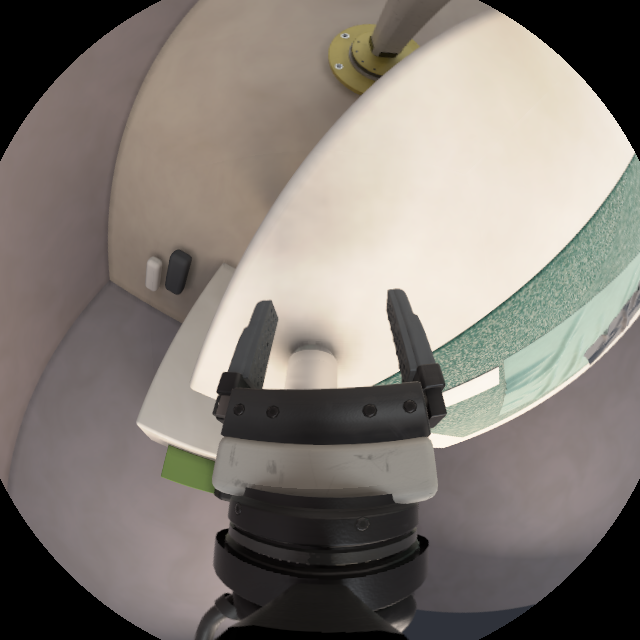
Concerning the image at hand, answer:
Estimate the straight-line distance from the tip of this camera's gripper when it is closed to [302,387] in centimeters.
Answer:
10.3

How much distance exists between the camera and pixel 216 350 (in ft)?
0.867

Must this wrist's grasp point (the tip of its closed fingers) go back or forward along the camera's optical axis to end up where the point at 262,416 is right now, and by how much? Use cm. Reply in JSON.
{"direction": "back", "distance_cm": 6.5}

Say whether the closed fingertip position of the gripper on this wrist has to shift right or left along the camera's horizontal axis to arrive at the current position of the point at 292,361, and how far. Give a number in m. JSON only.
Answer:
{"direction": "left", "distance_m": 0.036}

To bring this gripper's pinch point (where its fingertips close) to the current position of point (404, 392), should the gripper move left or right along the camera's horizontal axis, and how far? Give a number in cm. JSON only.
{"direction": "right", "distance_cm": 2.2}

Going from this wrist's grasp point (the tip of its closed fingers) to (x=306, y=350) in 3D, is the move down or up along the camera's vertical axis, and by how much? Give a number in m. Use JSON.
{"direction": "down", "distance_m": 0.042}

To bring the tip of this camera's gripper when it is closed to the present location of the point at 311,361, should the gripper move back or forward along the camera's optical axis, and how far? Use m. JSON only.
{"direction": "forward", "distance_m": 0.089}

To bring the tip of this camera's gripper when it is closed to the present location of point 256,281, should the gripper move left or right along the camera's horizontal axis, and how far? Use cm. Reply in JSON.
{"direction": "left", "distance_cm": 6.3}

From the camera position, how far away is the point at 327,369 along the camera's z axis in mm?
218

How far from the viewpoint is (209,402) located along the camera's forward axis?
60.2 cm

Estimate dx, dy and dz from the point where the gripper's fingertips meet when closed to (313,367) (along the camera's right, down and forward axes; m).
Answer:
(-0.012, 0.057, 0.084)

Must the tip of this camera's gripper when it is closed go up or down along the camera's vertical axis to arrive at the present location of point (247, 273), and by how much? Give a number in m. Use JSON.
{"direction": "up", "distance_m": 0.031}

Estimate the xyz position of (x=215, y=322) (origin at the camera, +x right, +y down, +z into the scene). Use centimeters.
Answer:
(-12.0, 0.3, 22.8)

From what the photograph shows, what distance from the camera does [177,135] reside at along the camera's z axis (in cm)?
52.8

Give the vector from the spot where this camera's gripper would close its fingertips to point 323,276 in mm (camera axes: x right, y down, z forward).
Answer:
(-3, -27, 48)

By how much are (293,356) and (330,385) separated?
53 mm

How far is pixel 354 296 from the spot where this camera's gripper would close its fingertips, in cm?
6.8

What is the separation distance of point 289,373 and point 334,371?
4.8 centimetres

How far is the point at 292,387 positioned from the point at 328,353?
0.184ft

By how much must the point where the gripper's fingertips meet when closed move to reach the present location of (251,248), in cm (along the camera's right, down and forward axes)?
(-6.2, -4.9, 3.5)
